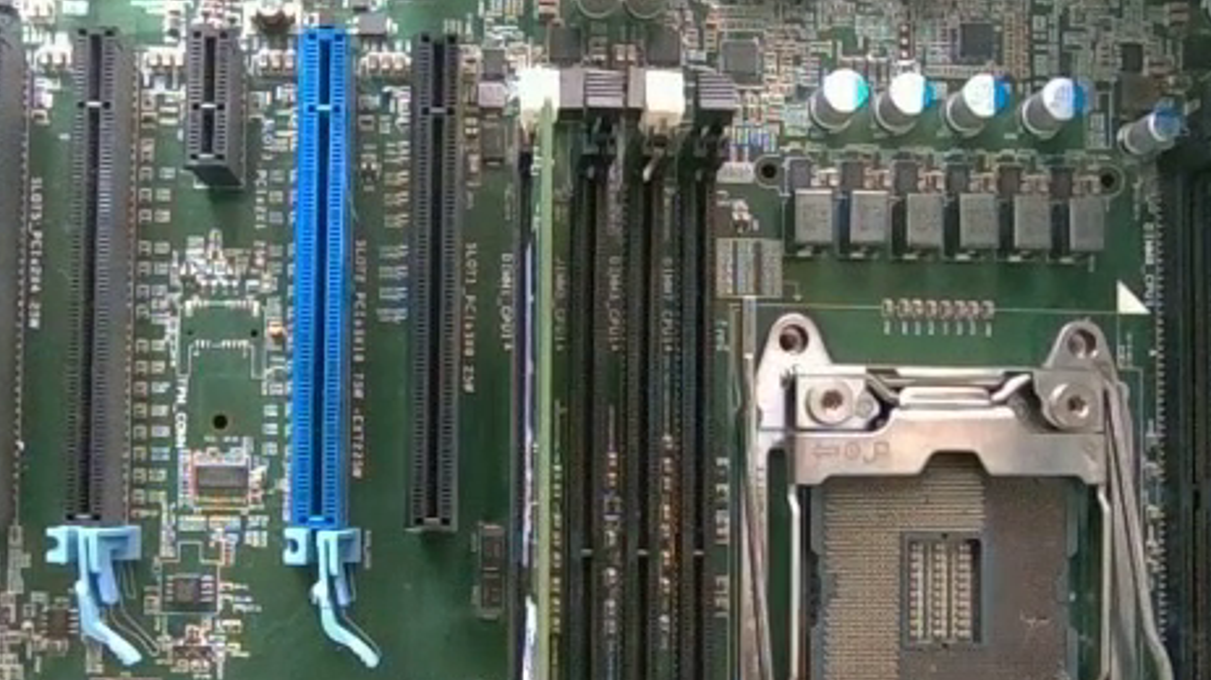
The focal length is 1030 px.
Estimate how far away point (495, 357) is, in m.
0.193
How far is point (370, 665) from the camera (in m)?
0.175
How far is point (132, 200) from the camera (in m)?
0.191
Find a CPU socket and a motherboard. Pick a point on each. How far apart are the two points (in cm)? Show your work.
CPU socket: pixel (950, 647), depth: about 19.2 cm
Motherboard: pixel (398, 391), depth: about 19.3 cm
Offset in the image plane: about 11.4 cm
Depth offset = 19.3 - 19.2 = 0.1 cm
Distance = sqrt(offset in the image plane^2 + depth offset^2) = sqrt(11.4^2 + 0.1^2) = 11.4 cm
